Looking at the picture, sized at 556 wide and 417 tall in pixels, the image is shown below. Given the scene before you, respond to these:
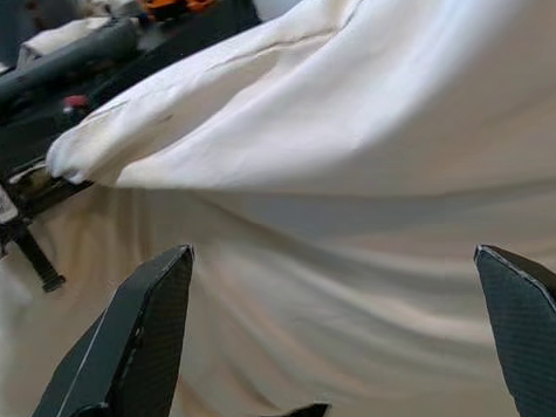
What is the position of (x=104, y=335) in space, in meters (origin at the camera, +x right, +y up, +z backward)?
(-0.028, -0.020, -0.078)

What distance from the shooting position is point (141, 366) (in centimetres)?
7.7

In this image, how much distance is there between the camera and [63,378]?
0.235 feet

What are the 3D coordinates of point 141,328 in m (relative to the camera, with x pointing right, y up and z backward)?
(-0.022, -0.019, -0.078)

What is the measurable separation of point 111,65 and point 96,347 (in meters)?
0.464

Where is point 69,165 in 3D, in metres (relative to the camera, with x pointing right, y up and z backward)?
(-0.088, 0.018, -0.205)

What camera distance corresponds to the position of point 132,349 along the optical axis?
0.075 m

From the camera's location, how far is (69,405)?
6.7 centimetres

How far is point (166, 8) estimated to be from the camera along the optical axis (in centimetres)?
57.6

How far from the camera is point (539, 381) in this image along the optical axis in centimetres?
8.3

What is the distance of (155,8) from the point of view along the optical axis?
1.877 feet

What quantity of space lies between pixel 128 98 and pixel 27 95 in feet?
1.047

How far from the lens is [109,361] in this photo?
0.237 feet

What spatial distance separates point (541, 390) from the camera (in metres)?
0.083
